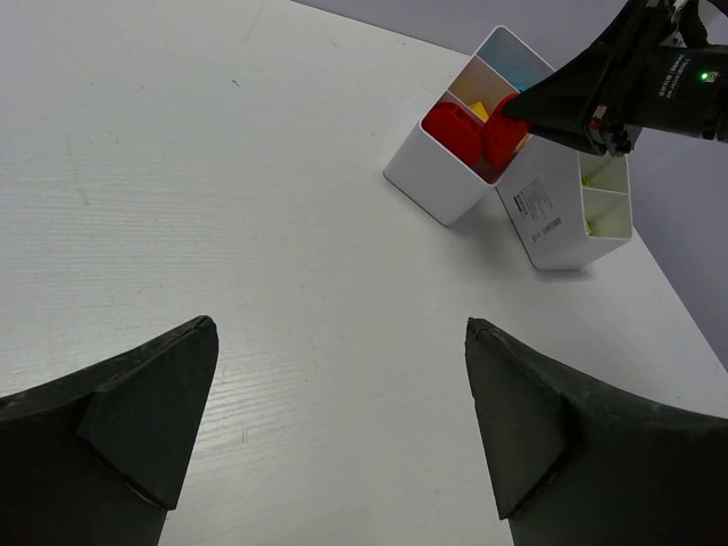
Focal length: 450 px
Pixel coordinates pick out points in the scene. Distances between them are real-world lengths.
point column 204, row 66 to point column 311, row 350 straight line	0.294 m.
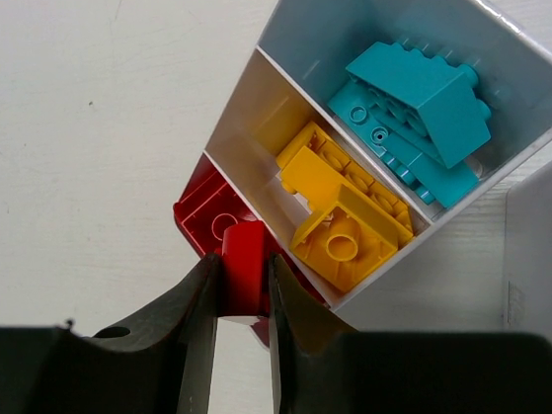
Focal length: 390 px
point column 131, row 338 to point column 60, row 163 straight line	0.326 m.
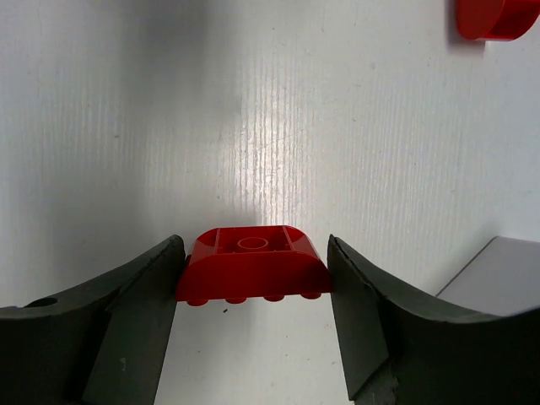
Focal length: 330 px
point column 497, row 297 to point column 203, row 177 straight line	0.214 m.
